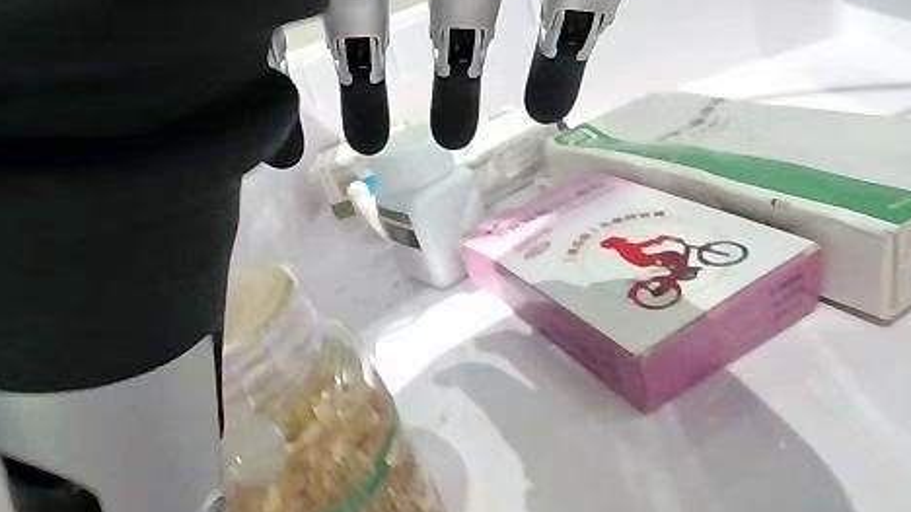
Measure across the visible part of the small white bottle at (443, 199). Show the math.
True size ≈ 5.1 cm
Opposite edges: (384, 227), (476, 185)
Apparent size = √((476 - 384)² + (227 - 185)²) = 101 px
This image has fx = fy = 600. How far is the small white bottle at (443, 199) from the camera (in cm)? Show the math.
Depth = focal length · true size / apparent size = 600 · 5.1 / 101 = 30.3 cm
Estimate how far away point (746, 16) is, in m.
0.367
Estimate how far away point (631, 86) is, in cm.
39.3
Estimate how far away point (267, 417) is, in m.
0.148
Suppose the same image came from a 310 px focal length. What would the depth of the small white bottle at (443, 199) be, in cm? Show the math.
Depth = focal length · true size / apparent size = 310 · 5.1 / 101 = 15.7 cm
